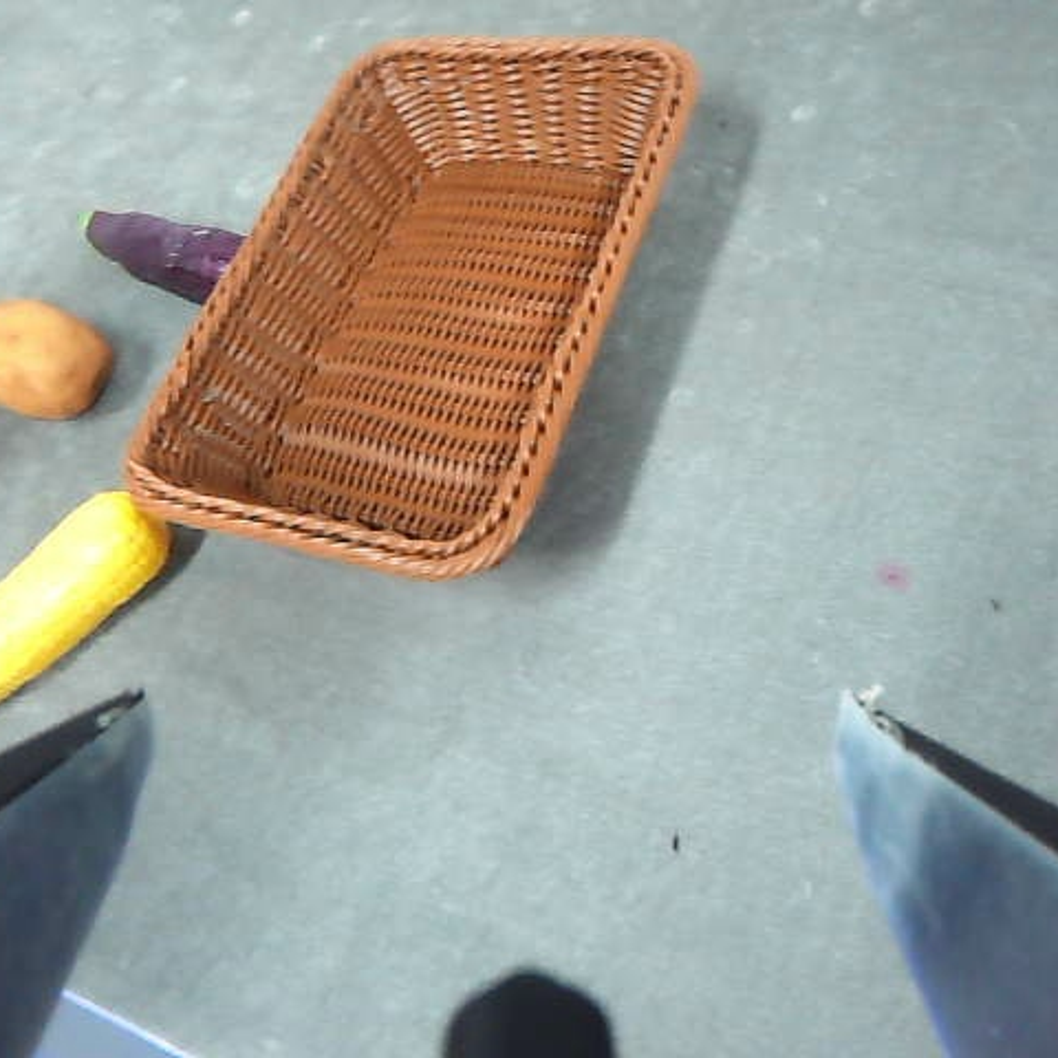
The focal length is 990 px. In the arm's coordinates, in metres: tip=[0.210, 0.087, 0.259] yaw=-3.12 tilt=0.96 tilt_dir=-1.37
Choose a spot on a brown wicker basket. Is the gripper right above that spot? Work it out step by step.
Brown wicker basket: pixel (364, 397)
Where the gripper would land: (691, 986)
Gap right in the image ≈ -0.135 m
Gap up in the image ≈ 0.265 m
Image right, in the arm's axes = (cos(yaw), sin(yaw)) = (cos(-3.12), sin(-3.12)) = (-1.000, -0.022)
Image up, in the arm's axes = (-sin(yaw), cos(yaw)) = (0.022, -1.000)
Move = gap right * image right + gap up * image up = -0.135 * (-1.000, -0.022) + 0.265 * (0.022, -1.000) = (0.141, -0.262) m
Target = tip + move = (0.210, 0.087) + (0.141, -0.262) = (0.351, -0.175) m
Length of the move = sqrt(0.141^2 + (-0.262)^2) = 0.298 m
Lined up (within 0.02 m)? 0.298 >= 0.02, so no
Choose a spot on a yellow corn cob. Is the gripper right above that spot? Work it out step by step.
Yellow corn cob: pixel (106, 549)
Where the gripper would land: (691, 986)
Gap right in the image ≈ -0.240 m
Gap up in the image ≈ 0.178 m
Image right, in the arm's axes = (cos(yaw), sin(yaw)) = (cos(-3.12), sin(-3.12)) = (-1.000, -0.022)
Image up, in the arm's axes = (-sin(yaw), cos(yaw)) = (0.022, -1.000)
Move = gap right * image right + gap up * image up = -0.240 * (-1.000, -0.022) + 0.178 * (0.022, -1.000) = (0.244, -0.173) m
Target = tip + move = (0.210, 0.087) + (0.244, -0.173) = (0.454, -0.086) m
Length of the move = sqrt(0.244^2 + (-0.173)^2) = 0.299 m
Lined up (within 0.02 m)? 0.299 >= 0.02, so no
